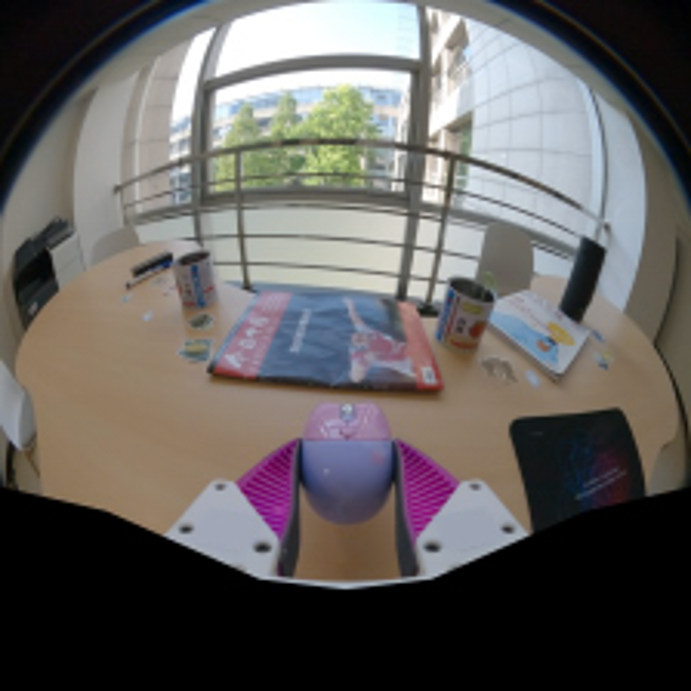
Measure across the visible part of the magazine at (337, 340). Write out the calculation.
Physical span ≈ 27.8 cm
Edges: (227, 337), (427, 343)
Span in pixels = √((427 − 227)² + (343 − 337)²) = 200 px
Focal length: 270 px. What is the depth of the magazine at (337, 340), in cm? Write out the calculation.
Distance = focal length × physical span / span in pixels = 270 × 27.8 / 200 = 37.5 cm
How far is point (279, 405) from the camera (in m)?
0.272
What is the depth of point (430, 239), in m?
1.568
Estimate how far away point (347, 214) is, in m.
1.556
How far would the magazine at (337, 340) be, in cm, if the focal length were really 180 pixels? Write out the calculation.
Distance = focal length × physical span / span in pixels = 180 × 27.8 / 200 = 25.0 cm
